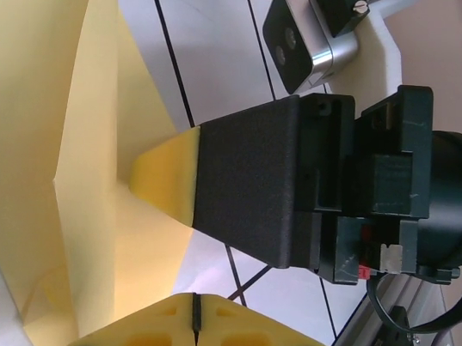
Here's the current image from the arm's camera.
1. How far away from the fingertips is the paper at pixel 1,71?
11.9 centimeters
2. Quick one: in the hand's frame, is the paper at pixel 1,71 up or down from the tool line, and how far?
up: 5.4 centimeters
